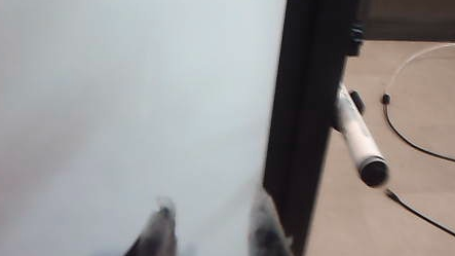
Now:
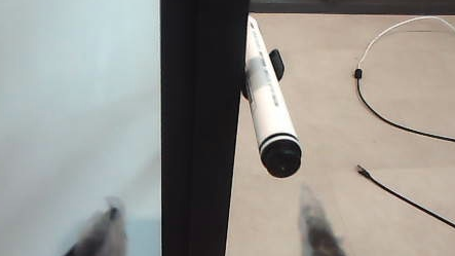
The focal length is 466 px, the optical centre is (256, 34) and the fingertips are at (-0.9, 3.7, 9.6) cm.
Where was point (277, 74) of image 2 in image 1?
[359, 110]
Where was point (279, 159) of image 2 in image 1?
[371, 173]
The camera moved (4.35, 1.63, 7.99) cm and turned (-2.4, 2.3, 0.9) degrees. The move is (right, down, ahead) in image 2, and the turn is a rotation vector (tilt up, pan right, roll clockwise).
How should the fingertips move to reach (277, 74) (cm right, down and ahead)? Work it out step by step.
In image 1: (359, 110)
Lens distortion: small
Corrected for the turn = (359, 110) rotated by (2.4, -2.3, -0.9) degrees = (340, 88)
Shift in x = 340 - 277 = 63 px
Pixels from centre = 340 - 256 = 84 px
Depth = (focal length * move right - pixels from centre * move ahead) / shift = (466 * 4.35 - 84 * 7.99) / 63 = (2027.1 - 671.16) / 63 = 1355.94 / 63 = 21.5 cm
Right of the camera = (x - centre x) * depth / focal length = (277 - 256) * 21.5 / 466 = 1.0 cm
Down from the camera = (y - centre y) * depth / focal length = (74 - 34) * 21.5 / 466 = 1.8 cm
Offset = (right, down, depth) - fingertips = (1.0, 1.8, 21.5) - (-0.9, 3.7, 9.6) = (1.9, -1.9, 11.9) cm
Between the fingers? no
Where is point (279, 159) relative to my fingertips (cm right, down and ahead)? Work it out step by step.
In image 1: (371, 173)
Lens distortion: small
Corrected for the turn = (371, 173) rotated by (2.4, -2.3, -0.9) degrees = (352, 149)
Shift in x = 352 - 279 = 73 px
Pixels from centre = 352 - 256 = 96 px
Depth = (focal length * move right - pixels from centre * move ahead) / shift = (466 * 4.35 - 96 * 7.99) / 73 = (2027.1 - 767.04) / 73 = 1260.06 / 73 = 17.3 cm
Right of the camera = (x - centre x) * depth / focal length = (279 - 256) * 17.3 / 466 = 0.9 cm
Down from the camera = (y - centre y) * depth / focal length = (159 - 34) * 17.3 / 466 = 4.6 cm
Offset = (right, down, depth) - fingertips = (0.9, 4.6, 17.3) - (-0.9, 3.7, 9.6) = (1.8, 0.9, 7.7) cm
Between the fingers? no
